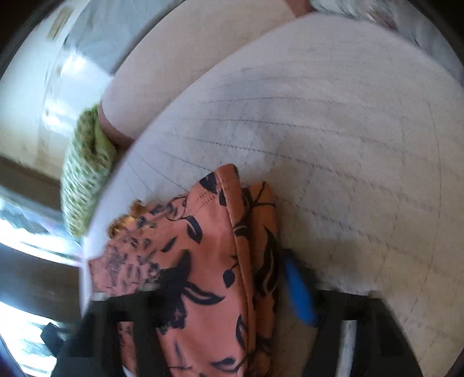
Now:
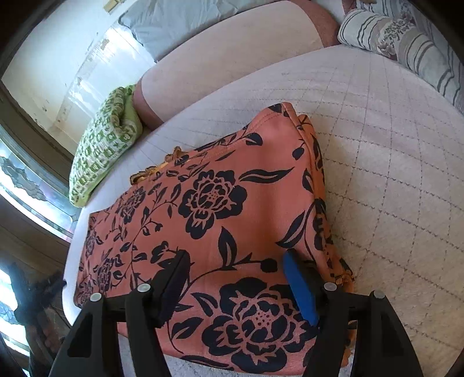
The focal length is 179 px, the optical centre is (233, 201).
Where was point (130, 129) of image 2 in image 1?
[103, 159]
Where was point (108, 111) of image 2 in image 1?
[79, 144]
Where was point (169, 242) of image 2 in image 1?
hidden
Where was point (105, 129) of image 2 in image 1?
[79, 165]
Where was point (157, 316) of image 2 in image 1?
on the gripper
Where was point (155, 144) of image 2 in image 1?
[129, 175]
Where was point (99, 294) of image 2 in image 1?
on the gripper
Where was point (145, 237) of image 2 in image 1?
hidden
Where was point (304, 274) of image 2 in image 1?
on the gripper
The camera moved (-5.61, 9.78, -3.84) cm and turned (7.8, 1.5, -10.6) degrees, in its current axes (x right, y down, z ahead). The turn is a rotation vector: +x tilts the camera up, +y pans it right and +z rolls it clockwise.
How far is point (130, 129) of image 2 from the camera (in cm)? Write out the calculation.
Same point in image 1: (103, 159)
Lens distortion: too large to triangulate
Depth by eye: about 53.4 cm
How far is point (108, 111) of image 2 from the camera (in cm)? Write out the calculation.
Same point in image 1: (79, 144)
Lens distortion: too large to triangulate
Depth by eye: about 48.2 cm
